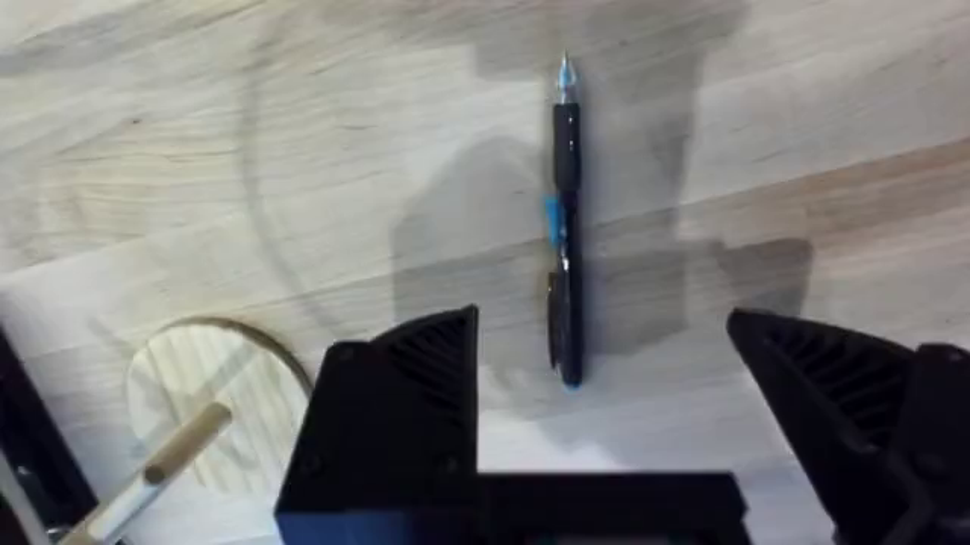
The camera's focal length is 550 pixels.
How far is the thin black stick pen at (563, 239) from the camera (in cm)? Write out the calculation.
Physical span ≈ 14.3 cm
Opposite edges: (561, 62), (566, 386)
Span in the image = √((566 - 561)² + (386 - 62)²) = 324 px
Distance from the camera = focal length × physical span / span in the image = 550 × 14.3 / 324 = 24.3 cm
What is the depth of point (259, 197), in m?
0.250
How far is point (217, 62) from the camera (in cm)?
23.2
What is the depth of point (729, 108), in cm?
22.0
